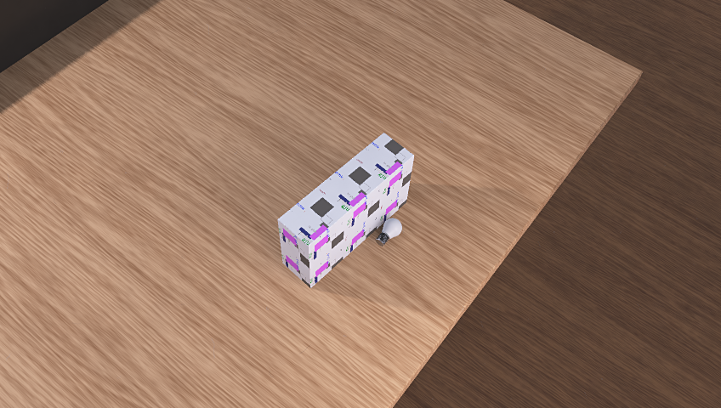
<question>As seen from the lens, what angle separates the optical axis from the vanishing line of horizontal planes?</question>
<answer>Approximately 57°.</answer>
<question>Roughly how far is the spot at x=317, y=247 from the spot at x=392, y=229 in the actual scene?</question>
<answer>Approximately 13 centimetres.</answer>
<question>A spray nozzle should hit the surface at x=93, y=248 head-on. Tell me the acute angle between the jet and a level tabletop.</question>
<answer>Approximately 90°.</answer>
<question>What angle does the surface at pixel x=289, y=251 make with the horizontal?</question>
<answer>Approximately 90°.</answer>
